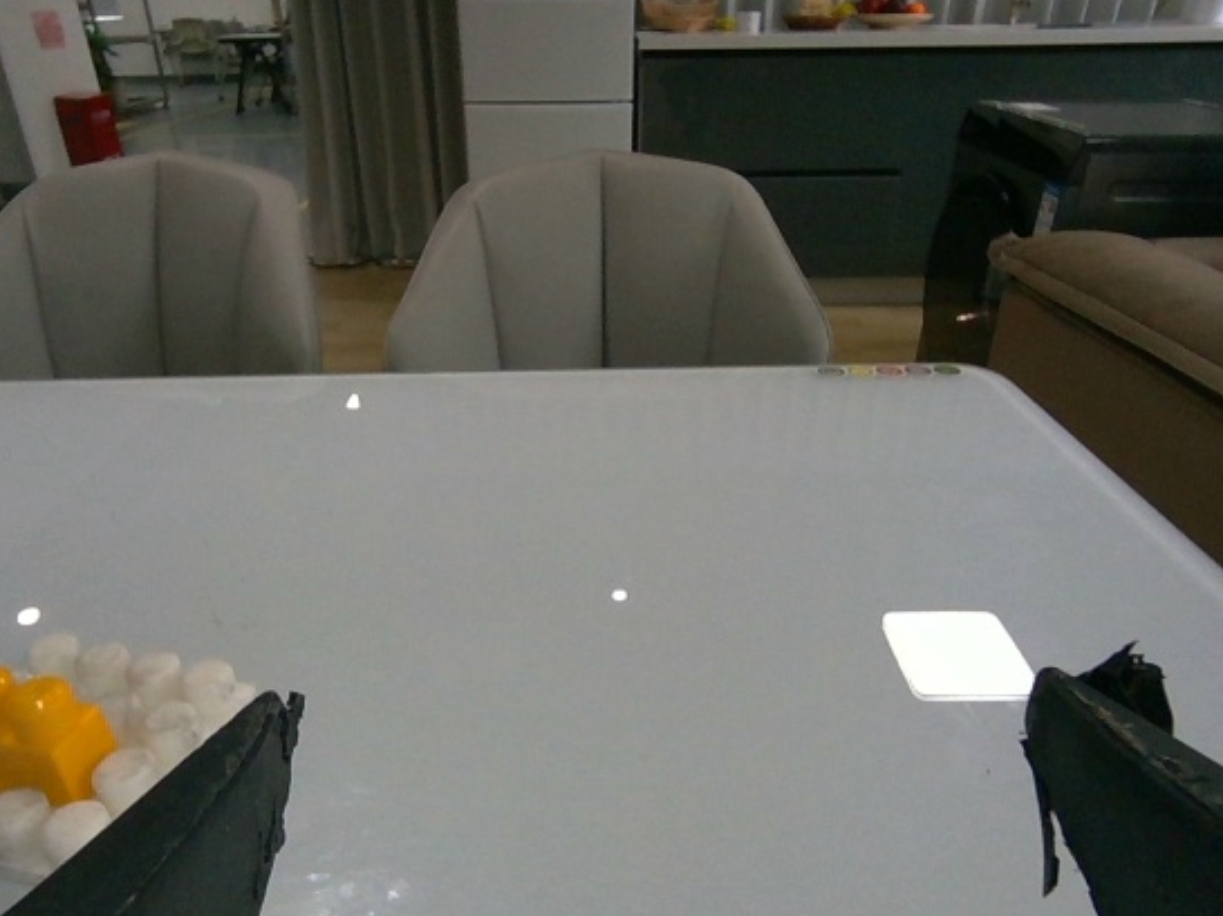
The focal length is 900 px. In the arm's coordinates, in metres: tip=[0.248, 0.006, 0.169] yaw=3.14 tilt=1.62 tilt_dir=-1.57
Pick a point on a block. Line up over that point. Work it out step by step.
Block: at (25, 731)
Where the gripper would land: below the picture
Error right in the picture ≈ -0.233 m
Error up in the picture ≈ 0.204 m
Picture right, in the arm's axes = (cos(yaw), sin(yaw)) = (cos(3.14), sin(3.14)) = (-1.000, 0.002)
Picture up, in the arm's axes = (-sin(yaw), cos(yaw)) = (-0.002, -1.000)
Move = error right × picture right + error up × picture up = -0.233 × (-1.000, 0.002) + 0.204 × (-0.002, -1.000) = (0.233, -0.204) m
Target = tip + move = (0.248, 0.006) + (0.233, -0.204) = (0.481, -0.198) m
Length of the move = √(0.233² + (-0.204)²) = 0.310 m
Lined up before the move (within 0.02 m)? 0.310 ≥ 0.02, so no
